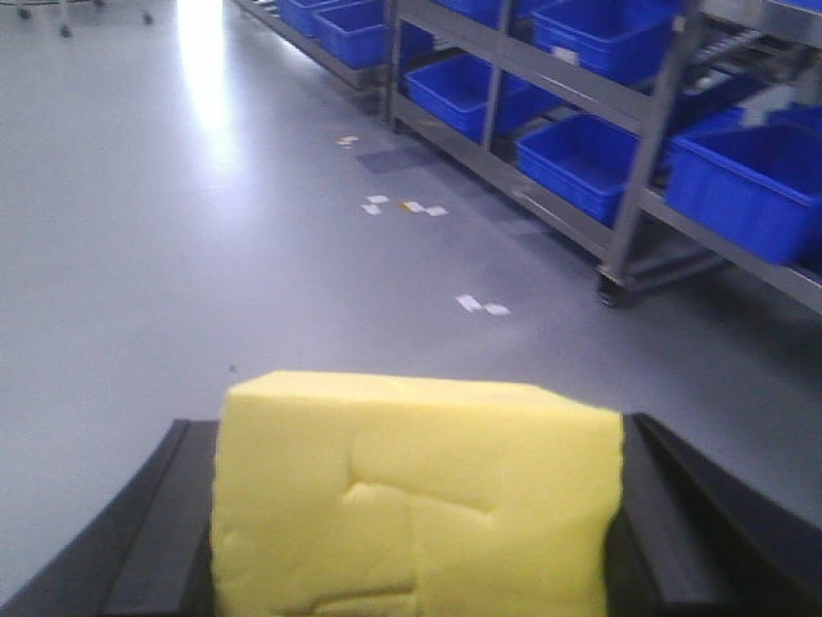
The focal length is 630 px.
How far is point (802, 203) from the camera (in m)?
1.284
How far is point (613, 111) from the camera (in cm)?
169.8
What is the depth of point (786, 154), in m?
1.662
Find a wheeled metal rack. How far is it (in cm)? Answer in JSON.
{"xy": [357, 77], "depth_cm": 268.8}
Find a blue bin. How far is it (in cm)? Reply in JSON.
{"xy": [749, 183], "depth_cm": 136.1}
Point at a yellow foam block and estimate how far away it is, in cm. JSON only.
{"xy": [375, 495], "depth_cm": 8.5}
